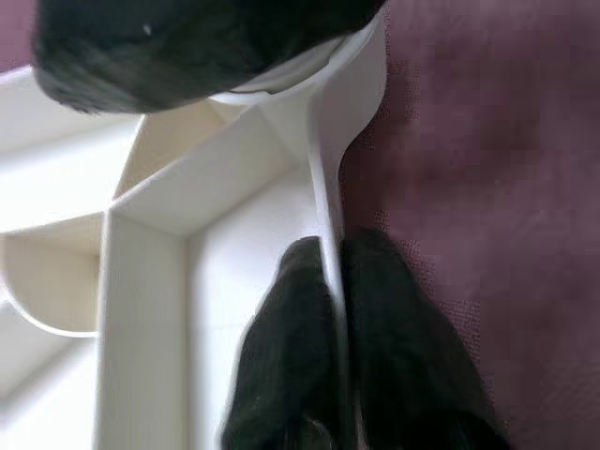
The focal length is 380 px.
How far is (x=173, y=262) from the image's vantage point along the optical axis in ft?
0.456

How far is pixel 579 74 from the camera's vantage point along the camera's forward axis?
0.115 metres

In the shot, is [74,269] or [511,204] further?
[74,269]

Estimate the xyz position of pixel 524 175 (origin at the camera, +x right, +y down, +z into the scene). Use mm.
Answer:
(65, -14, 112)

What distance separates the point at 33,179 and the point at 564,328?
236 millimetres

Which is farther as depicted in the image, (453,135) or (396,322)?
(453,135)

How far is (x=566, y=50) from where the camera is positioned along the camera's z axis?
0.387 feet

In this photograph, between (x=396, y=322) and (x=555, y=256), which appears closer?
(x=396, y=322)

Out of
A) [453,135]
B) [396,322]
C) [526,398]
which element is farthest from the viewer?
[453,135]

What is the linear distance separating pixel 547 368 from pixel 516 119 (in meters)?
0.072

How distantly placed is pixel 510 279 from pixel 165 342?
108 millimetres

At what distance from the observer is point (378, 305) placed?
64 millimetres

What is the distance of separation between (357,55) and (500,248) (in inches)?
2.63

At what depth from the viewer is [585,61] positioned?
0.115 meters

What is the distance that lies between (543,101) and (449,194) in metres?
0.040

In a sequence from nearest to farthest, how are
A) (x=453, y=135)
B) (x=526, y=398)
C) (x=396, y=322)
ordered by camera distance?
(x=396, y=322)
(x=526, y=398)
(x=453, y=135)

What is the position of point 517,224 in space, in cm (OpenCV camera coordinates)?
(6.1, 0.0, 10.9)

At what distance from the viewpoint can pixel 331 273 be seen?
0.072 meters

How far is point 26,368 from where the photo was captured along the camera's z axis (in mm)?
158

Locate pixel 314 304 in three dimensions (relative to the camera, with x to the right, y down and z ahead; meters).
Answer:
(0.002, 0.014, 0.065)

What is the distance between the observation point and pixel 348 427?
0.199 ft

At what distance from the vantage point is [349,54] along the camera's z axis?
83 mm
